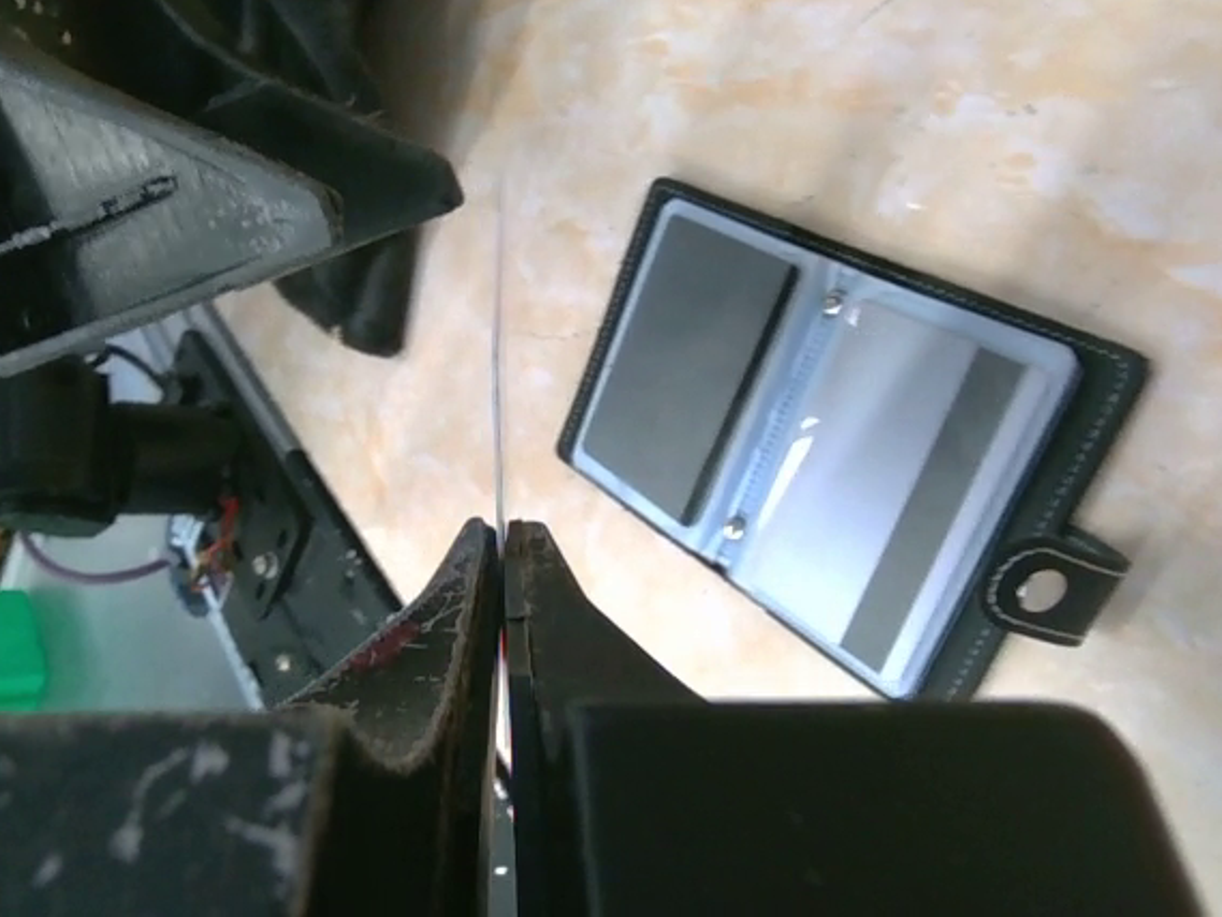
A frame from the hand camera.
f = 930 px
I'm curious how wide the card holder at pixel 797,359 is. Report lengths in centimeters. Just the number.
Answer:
10.1
